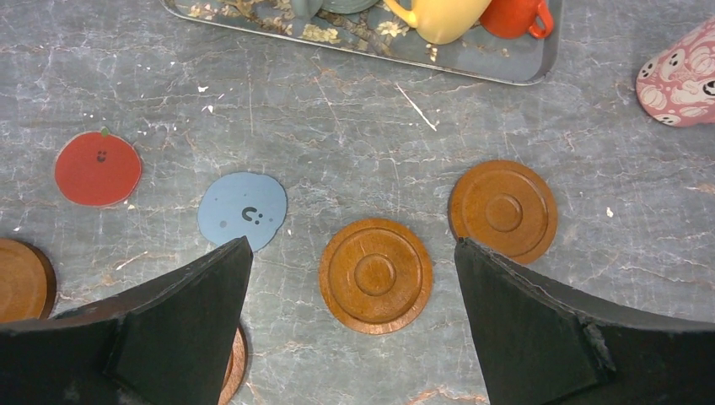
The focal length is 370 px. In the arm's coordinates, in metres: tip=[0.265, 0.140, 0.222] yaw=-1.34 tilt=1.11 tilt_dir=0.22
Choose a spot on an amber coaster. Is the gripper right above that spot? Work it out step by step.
Amber coaster: at (376, 265)
Where the gripper would land: (348, 267)
Gap right in the image ≈ 0.027 m
Gap up in the image ≈ 0.002 m
Image right, in the arm's axes = (cos(yaw), sin(yaw)) = (cos(-1.34), sin(-1.34)) = (0.229, -0.973)
Image up, in the arm's axes = (-sin(yaw), cos(yaw)) = (0.973, 0.229)
Move = gap right × image right + gap up × image up = 0.027 × (0.229, -0.973) + 0.002 × (0.973, 0.229) = (0.008, -0.026) m
New position = tip + move = (0.265, 0.140) + (0.008, -0.026) = (0.273, 0.114) m
Distance to move = √(0.008² + (-0.026)²) = 0.027 m
Lined up (within 0.02 m)? 0.027 ≥ 0.02, so no
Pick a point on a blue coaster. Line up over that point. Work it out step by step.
Blue coaster: at (244, 202)
Where the gripper would land: (348, 267)
Gap right in the image ≈ -0.105 m
Gap up in the image ≈ 0.064 m
Image right, in the arm's axes = (cos(yaw), sin(yaw)) = (cos(-1.34), sin(-1.34)) = (0.229, -0.973)
Image up, in the arm's axes = (-sin(yaw), cos(yaw)) = (0.973, 0.229)
Move = gap right × image right + gap up × image up = -0.105 × (0.229, -0.973) + 0.064 × (0.973, 0.229) = (0.038, 0.117) m
New position = tip + move = (0.265, 0.140) + (0.038, 0.117) = (0.303, 0.257) m
Distance to move = √(0.038² + 0.117²) = 0.123 m
Lined up already (within 0.02 m)? 0.123 ≥ 0.02, so no
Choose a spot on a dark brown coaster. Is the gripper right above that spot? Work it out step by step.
Dark brown coaster: at (28, 283)
Where the gripper would land: (348, 267)
Gap right in the image ≈ -0.302 m
Gap up in the image ≈ -0.015 m
Image right, in the arm's axes = (cos(yaw), sin(yaw)) = (cos(-1.34), sin(-1.34)) = (0.229, -0.973)
Image up, in the arm's axes = (-sin(yaw), cos(yaw)) = (0.973, 0.229)
Move = gap right × image right + gap up × image up = -0.302 × (0.229, -0.973) + (-0.015) × (0.973, 0.229) = (-0.084, 0.290) m
New position = tip + move = (0.265, 0.140) + (-0.084, 0.290) = (0.181, 0.430) m
Distance to move = √((-0.084)² + 0.290²) = 0.302 m
Lined up (within 0.02 m)? 0.302 ≥ 0.02, so no
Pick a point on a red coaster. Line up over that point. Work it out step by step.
Red coaster: at (98, 164)
Where the gripper would land: (348, 267)
Gap right in the image ≈ -0.257 m
Gap up in the image ≈ 0.103 m
Image right, in the arm's axes = (cos(yaw), sin(yaw)) = (cos(-1.34), sin(-1.34)) = (0.229, -0.973)
Image up, in the arm's axes = (-sin(yaw), cos(yaw)) = (0.973, 0.229)
Move = gap right × image right + gap up × image up = -0.257 × (0.229, -0.973) + 0.103 × (0.973, 0.229) = (0.041, 0.274) m
New position = tip + move = (0.265, 0.140) + (0.041, 0.274) = (0.306, 0.414) m
Distance to move = √(0.041² + 0.274²) = 0.277 m
Lined up already (within 0.02 m)? 0.277 ≥ 0.02, so no
